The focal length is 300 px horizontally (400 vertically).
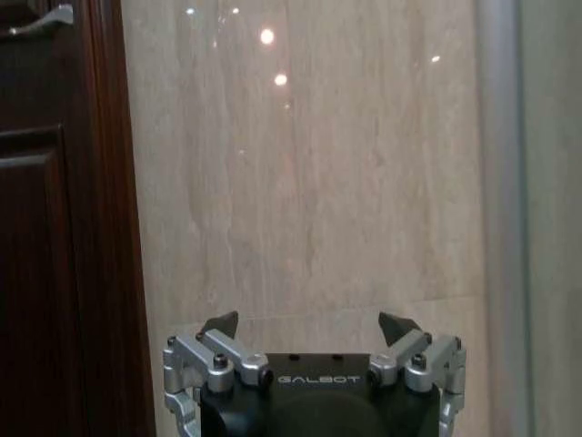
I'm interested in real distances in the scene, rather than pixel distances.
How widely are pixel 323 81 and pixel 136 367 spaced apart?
0.411 meters

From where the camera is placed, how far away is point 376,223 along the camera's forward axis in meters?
0.416

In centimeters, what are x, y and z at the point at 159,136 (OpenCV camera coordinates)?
(-19.6, -9.9, 42.4)

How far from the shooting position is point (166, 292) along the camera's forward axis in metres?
0.433

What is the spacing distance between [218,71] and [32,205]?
0.424 m

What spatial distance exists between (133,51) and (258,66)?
0.186 metres

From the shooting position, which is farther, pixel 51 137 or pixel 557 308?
pixel 51 137

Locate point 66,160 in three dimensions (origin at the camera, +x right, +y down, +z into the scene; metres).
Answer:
(-0.420, -0.091, 0.533)

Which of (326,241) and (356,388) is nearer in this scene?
(356,388)

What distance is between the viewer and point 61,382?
0.557 m

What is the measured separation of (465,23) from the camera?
40.1 cm

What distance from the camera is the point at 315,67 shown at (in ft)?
1.349

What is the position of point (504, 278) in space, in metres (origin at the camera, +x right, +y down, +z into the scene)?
(0.279, 0.052, 0.381)

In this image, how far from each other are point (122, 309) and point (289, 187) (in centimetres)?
27.8

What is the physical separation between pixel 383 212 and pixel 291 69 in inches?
7.92

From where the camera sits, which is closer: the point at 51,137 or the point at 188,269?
the point at 188,269

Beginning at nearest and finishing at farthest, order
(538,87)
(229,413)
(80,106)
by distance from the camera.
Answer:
(229,413) < (538,87) < (80,106)

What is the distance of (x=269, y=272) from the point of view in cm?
42.5

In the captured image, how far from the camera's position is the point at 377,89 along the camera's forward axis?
0.409 meters

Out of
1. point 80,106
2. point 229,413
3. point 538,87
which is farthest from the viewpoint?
point 80,106

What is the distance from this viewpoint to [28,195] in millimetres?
539

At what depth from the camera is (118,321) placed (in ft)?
1.393

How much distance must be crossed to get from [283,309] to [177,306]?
15.8 centimetres
